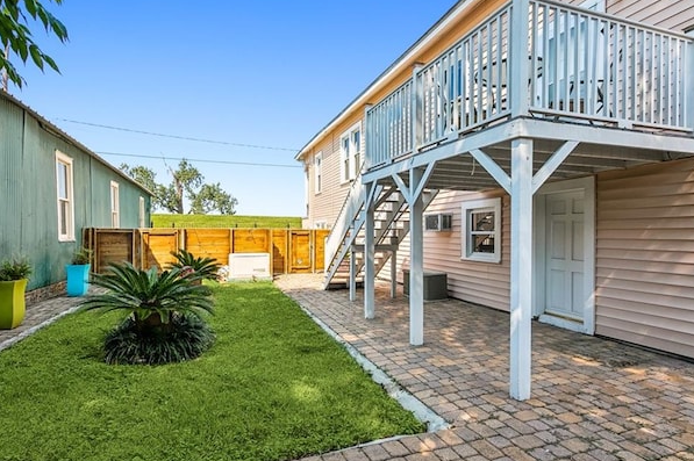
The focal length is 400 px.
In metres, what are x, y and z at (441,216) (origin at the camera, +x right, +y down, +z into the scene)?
(2.03, -0.30, 8.52)

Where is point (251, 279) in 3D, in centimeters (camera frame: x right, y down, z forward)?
(-280, 143, 1163)

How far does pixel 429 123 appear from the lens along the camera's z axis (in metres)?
5.09

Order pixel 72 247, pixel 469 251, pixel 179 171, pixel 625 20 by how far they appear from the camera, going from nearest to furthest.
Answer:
pixel 625 20 < pixel 469 251 < pixel 72 247 < pixel 179 171

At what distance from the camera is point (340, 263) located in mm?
8749

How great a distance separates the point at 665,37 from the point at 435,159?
2653 millimetres

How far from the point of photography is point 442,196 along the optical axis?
29.2 feet

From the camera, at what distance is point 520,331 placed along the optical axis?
11.1 feet

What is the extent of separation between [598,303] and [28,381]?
21.4 ft

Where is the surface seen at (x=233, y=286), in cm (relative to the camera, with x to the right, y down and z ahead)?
(-301, 147, 1043)

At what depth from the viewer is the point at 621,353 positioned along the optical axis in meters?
4.57

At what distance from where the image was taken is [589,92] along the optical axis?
12.2 feet

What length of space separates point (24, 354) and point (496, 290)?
6.92 meters

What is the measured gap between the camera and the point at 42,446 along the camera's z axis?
2587mm

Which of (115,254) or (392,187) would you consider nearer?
(392,187)

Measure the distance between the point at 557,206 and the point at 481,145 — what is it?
10.1ft

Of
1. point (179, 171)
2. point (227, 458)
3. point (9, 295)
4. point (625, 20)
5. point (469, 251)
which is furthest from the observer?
point (179, 171)

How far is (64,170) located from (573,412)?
11.5 metres

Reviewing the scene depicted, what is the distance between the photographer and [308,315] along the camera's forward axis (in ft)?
22.4

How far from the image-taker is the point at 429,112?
16.8 ft

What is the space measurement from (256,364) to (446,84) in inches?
152

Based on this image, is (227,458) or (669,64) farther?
(669,64)
